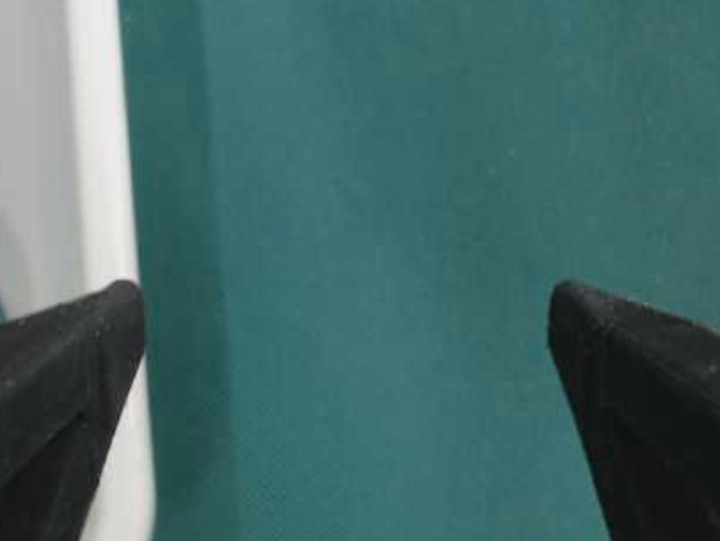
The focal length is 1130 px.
How far into the scene is the spot at 628,339, counting from the camera?
13.4 cm
How far into the scene is the spot at 8,38, counting from the camera?
25.4 cm
How far into the scene is the spot at 18,292, counting from the camera?
24.8 cm
